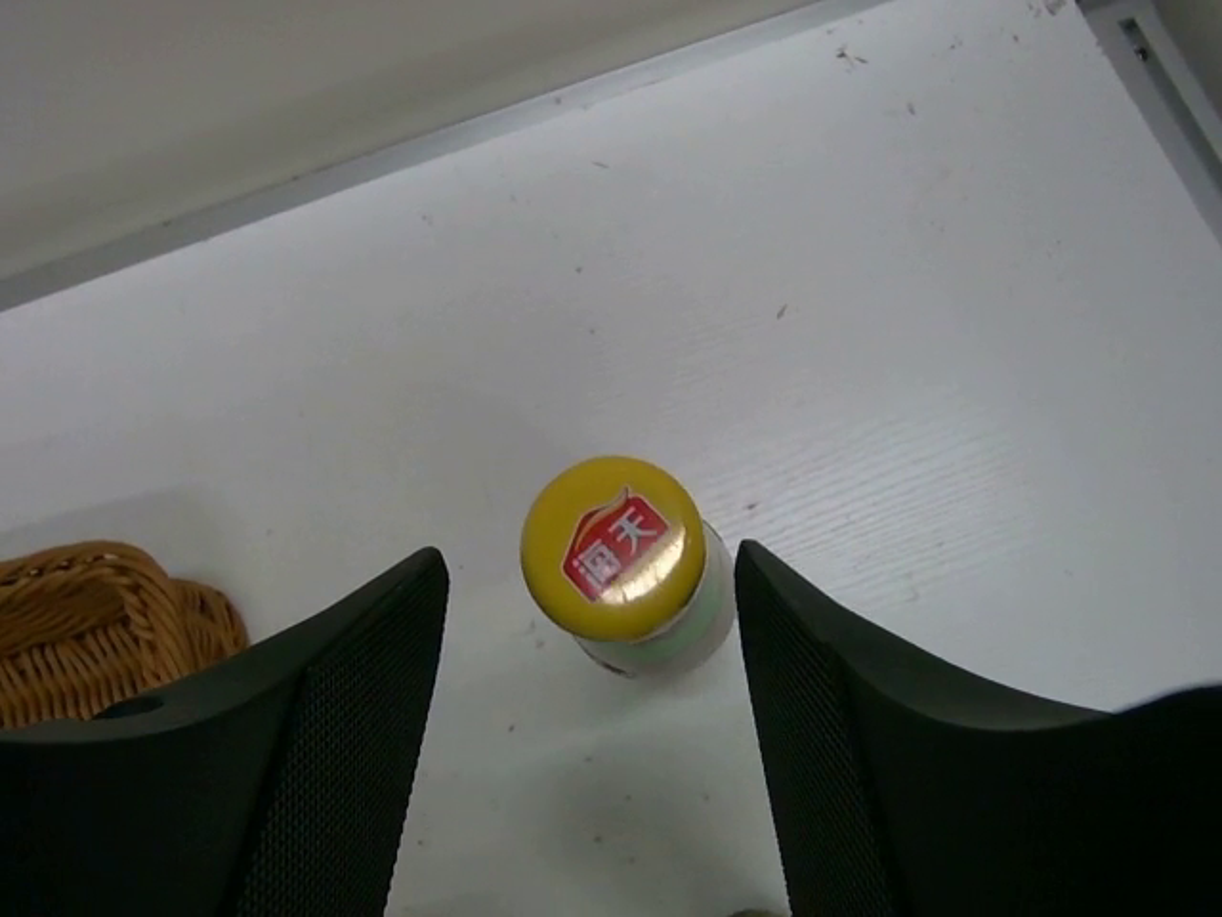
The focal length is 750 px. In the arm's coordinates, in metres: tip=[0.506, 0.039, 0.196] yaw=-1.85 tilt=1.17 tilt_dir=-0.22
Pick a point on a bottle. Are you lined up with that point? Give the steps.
Bottle: at (625, 564)
Going straight down, the gripper lands at: (589, 562)
Error right in the picture ≈ 0.009 m
Error up in the picture ≈ -0.004 m
Picture right, in the arm's axes = (cos(yaw), sin(yaw)) = (cos(-1.85), sin(-1.85)) = (-0.276, -0.961)
Picture up, in the arm's axes = (-sin(yaw), cos(yaw)) = (0.961, -0.276)
Move = error right × picture right + error up × picture up = 0.009 × (-0.276, -0.961) + (-0.004) × (0.961, -0.276) = (-0.006, -0.008) m
Goal = tip + move = (0.506, 0.039) + (-0.006, -0.008) = (0.500, 0.031) m
Length of the move = √((-0.006)² + (-0.008)²) = 0.010 m
Lined up (within 0.02 m)? 0.010 < 0.02, so yes
